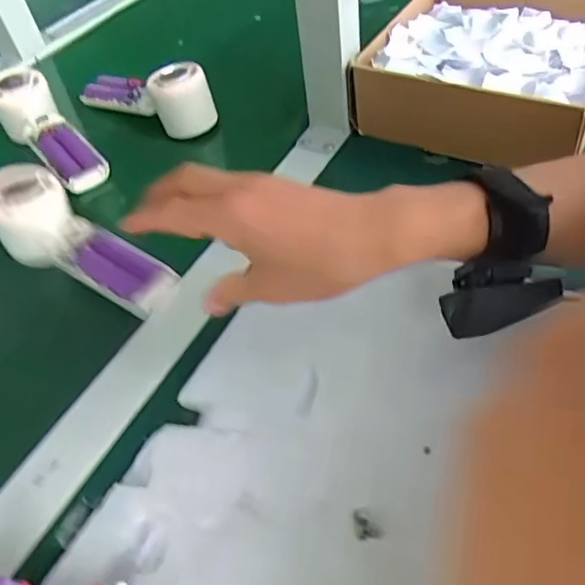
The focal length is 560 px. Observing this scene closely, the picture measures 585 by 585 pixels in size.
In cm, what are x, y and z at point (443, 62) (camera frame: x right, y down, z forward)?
(12.9, -19.7, 46.1)

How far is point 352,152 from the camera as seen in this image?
513 millimetres

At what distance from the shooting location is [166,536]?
306 millimetres

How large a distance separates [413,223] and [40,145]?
0.404m

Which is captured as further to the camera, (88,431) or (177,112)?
(177,112)

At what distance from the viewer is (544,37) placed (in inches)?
19.00

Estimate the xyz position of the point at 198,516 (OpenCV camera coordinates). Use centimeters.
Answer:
(-4.9, 11.9, 31.1)

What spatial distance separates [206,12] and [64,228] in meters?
0.606

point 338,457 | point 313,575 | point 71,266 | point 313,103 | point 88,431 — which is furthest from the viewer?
point 313,103

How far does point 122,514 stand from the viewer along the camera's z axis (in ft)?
1.038

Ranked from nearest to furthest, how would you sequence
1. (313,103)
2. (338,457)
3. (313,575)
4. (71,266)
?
(313,575) → (338,457) → (71,266) → (313,103)

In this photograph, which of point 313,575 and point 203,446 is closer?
point 313,575

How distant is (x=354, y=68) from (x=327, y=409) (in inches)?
11.77

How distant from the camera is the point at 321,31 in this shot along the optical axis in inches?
18.23

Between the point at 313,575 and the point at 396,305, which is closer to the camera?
the point at 313,575

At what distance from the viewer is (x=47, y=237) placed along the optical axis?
43.3cm

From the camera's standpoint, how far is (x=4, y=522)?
0.334 m

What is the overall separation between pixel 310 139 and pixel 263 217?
277 millimetres

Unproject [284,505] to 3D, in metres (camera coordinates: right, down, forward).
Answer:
(-0.004, 0.115, 0.312)

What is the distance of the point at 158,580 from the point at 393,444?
0.140 m

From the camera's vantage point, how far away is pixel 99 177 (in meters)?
0.523

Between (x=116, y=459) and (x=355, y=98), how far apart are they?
35.1 cm

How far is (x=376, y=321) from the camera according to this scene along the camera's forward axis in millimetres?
346
